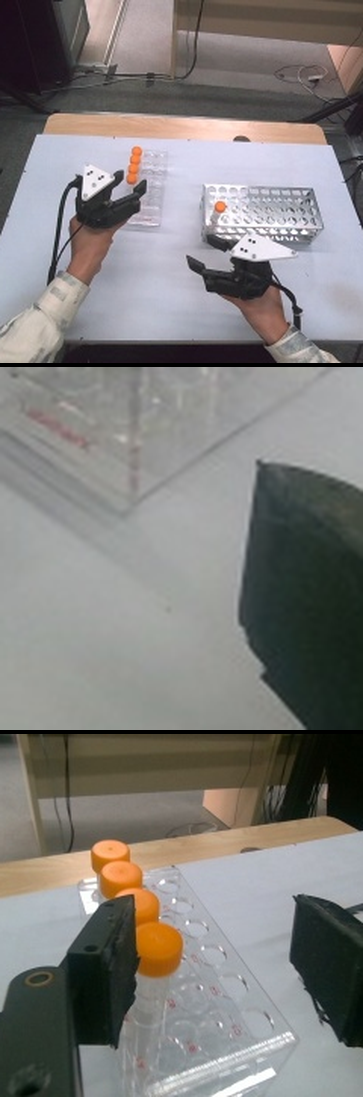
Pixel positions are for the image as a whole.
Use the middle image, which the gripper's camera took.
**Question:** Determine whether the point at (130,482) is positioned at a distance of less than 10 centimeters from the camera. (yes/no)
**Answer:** no

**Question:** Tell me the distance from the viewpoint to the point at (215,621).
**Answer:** 24 centimeters

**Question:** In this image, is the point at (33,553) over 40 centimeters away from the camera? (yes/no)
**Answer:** no

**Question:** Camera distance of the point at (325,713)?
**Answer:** 9 centimeters

